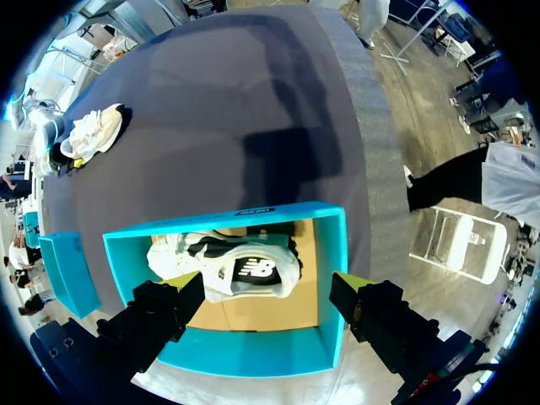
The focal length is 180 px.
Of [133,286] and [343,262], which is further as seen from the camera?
[133,286]

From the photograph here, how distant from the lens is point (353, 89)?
1.006 ft

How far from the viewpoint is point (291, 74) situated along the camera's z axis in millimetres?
307

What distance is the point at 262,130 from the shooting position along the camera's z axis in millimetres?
319

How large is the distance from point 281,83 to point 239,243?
326 millimetres

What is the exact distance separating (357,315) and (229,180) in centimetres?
30.5

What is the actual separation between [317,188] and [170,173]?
0.300 m

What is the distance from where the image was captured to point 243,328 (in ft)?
1.137

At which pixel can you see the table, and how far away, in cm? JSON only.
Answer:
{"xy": [186, 118], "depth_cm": 32.1}

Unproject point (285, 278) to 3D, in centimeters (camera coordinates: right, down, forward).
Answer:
(2.2, 9.2, 21.8)

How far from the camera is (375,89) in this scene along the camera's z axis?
30.5 cm

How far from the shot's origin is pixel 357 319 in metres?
0.063

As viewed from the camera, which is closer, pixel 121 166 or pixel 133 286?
pixel 133 286

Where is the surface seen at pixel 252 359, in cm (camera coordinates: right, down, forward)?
(-3.2, 30.5, 26.0)

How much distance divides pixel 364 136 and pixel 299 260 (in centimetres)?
28.8

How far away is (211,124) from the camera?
0.321 m

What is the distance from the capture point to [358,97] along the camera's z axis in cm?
30.8

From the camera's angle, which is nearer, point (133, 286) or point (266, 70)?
point (133, 286)
